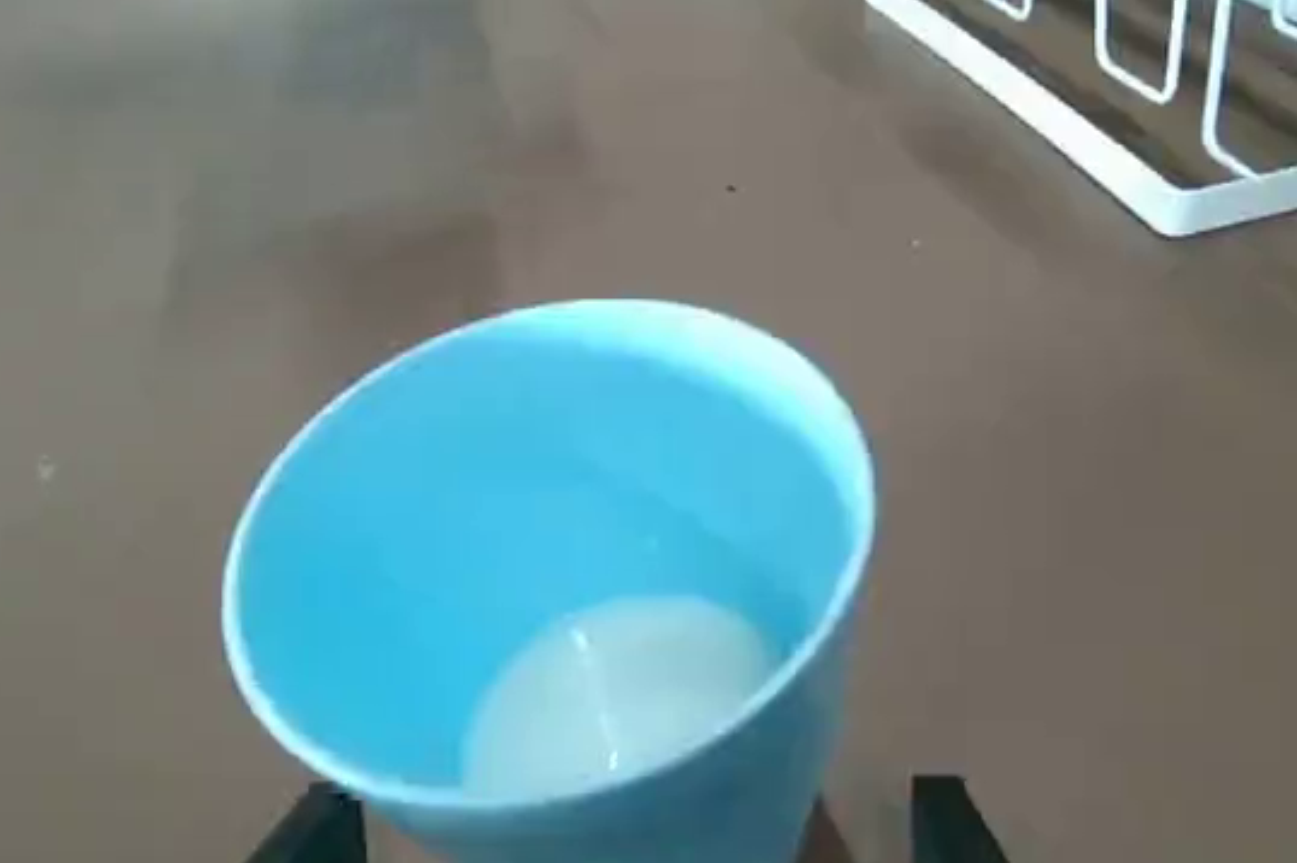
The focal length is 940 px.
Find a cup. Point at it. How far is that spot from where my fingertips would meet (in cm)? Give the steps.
Where the fingertips would meet: at (646, 784), depth ~ 15.6 cm
Cup: at (574, 574), depth ~ 16.4 cm
Ahead = object depth - fingertip depth = 16.4 - 15.6 = 0.8 cm
Right of the fingertips ~ -1.3 cm
Down from the fingertips ~ -3.4 cm
Distance = sqrt(ahead**2 + right**2 + down**2) = sqrt(0.8**2 + (-1.3)**2 + (-3.4)**2) = 3.7 cm
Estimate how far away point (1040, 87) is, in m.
0.319
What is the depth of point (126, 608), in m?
0.217
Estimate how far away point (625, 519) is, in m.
0.159
